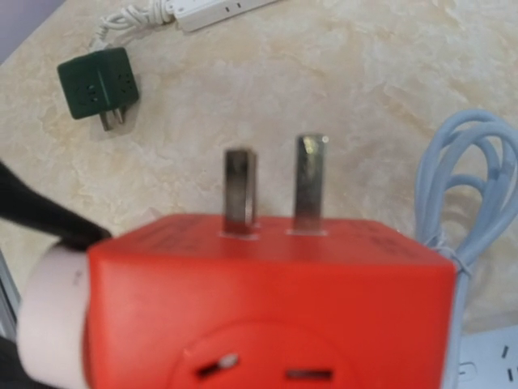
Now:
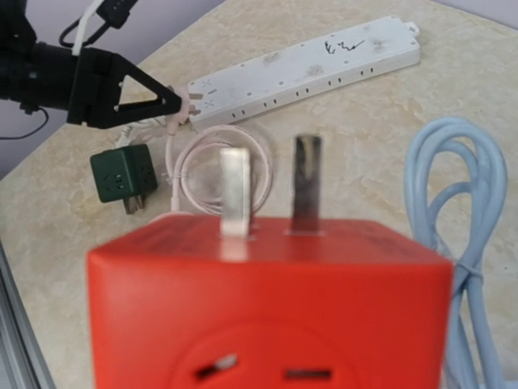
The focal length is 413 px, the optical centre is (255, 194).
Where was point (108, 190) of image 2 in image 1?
[80, 104]
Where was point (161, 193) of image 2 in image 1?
[143, 104]
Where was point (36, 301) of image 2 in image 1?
[11, 235]
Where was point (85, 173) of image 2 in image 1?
[58, 86]
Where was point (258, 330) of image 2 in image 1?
moved
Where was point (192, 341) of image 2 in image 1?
moved
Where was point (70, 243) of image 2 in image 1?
[44, 167]
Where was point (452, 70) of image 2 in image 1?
out of view
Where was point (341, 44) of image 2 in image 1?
out of view
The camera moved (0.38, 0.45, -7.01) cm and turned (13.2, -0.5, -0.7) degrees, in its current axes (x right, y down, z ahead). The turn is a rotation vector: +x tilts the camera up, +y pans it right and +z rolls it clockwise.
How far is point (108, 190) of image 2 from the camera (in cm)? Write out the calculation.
In image 1: (80, 104)
Lens distortion: too large to triangulate
Depth ≈ 45.7 cm
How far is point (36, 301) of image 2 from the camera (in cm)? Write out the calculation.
In image 1: (11, 235)
Lens distortion: too large to triangulate
Depth ≈ 46.2 cm
